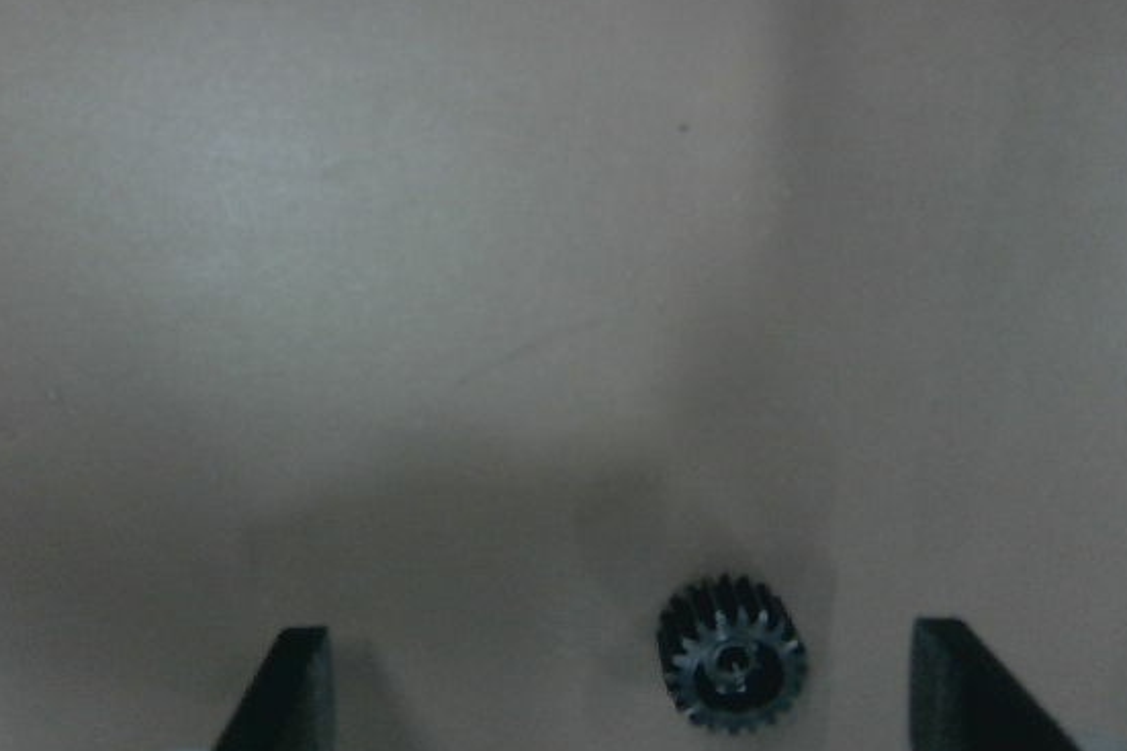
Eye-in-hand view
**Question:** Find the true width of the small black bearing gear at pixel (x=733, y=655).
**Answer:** 2.1 cm

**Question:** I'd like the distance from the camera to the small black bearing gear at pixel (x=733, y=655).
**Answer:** 14.9 cm

